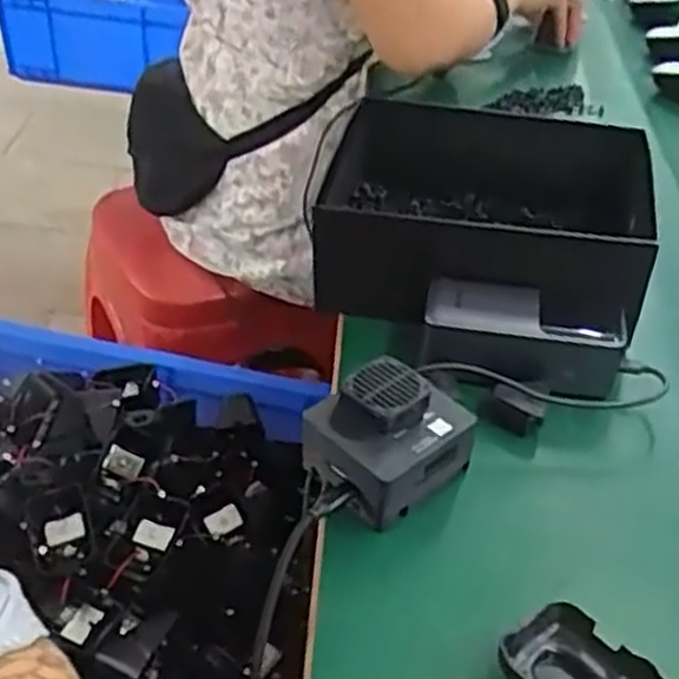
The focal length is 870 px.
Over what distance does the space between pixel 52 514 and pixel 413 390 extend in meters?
0.326

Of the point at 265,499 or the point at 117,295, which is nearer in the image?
the point at 265,499

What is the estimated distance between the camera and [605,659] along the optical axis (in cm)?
40.5

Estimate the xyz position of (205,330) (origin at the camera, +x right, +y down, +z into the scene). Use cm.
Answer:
(-17.0, -0.9, 112.9)

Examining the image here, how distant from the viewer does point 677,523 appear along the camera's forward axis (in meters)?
0.503

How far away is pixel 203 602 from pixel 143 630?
0.063 meters

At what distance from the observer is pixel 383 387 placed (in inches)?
19.42

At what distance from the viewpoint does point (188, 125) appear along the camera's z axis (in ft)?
3.455

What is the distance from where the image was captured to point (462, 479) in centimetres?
52.0

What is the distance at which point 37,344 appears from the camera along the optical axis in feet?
2.923

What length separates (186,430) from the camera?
773 millimetres

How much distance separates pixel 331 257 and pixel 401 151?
0.557 feet

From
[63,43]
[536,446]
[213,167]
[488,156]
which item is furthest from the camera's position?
[63,43]

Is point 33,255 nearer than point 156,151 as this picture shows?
No

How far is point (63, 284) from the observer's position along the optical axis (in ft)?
6.437

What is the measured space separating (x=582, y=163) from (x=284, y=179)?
38.6 centimetres

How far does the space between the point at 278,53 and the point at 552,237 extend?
475 mm

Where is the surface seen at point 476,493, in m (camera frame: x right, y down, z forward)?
(0.083, 0.093, 0.517)

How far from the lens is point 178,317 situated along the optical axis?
1108 millimetres

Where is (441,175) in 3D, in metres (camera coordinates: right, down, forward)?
(0.086, -0.136, 0.747)

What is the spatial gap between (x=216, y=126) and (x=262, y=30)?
0.392ft

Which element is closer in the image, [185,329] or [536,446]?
[536,446]

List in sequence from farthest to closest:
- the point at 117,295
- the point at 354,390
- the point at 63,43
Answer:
the point at 63,43 > the point at 117,295 > the point at 354,390
